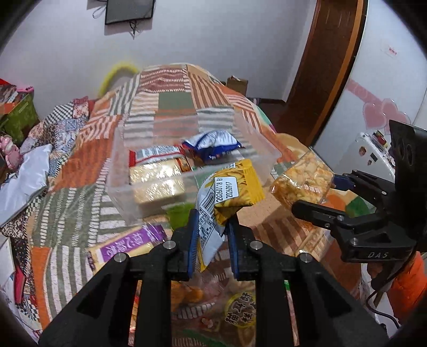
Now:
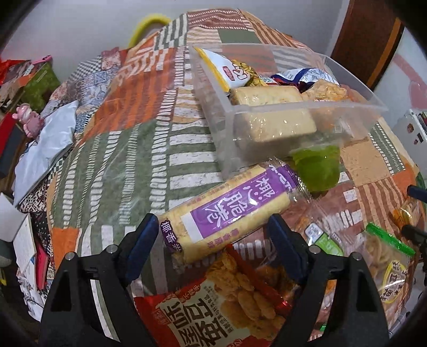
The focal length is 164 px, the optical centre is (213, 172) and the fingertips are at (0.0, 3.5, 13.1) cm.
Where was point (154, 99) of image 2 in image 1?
[97, 166]
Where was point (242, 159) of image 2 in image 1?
[135, 214]
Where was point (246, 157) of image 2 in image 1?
[138, 212]
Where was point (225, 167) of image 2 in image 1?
[126, 219]
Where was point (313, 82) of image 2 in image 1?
[205, 147]
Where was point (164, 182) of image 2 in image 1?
[97, 224]
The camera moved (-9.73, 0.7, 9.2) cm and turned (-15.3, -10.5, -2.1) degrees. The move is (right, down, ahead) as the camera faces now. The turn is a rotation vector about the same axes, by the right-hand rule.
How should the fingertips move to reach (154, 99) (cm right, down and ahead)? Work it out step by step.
Match in image 1: (97, 166)
Lens distortion: too large to triangulate
Depth: about 21.5 cm
Right of the camera: about -8.9 cm
Down from the camera: about -10.7 cm
Offset = (right, down, depth) - fingertips = (-8.9, -10.7, 21.5) - (0.0, 3.5, 13.1) = (-8.9, -14.2, 8.4) cm
Between the fingers? no
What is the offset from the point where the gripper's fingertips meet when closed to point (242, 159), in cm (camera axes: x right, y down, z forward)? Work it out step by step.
Match in image 1: (135, 214)
Lens distortion: too large to triangulate
Depth: about 13.9 cm
Right of the camera = (x - centre x) * depth / focal length = (242 - 213) * 13.9 / 164 = 2.5 cm
Down from the camera = (y - centre y) * depth / focal length = (159 - 172) * 13.9 / 164 = -1.1 cm
Offset = (right, down, depth) - fingertips = (2.5, -1.1, 13.9) - (0.0, 3.5, 13.1) = (2.5, -4.6, 0.8) cm
Between the fingers? no
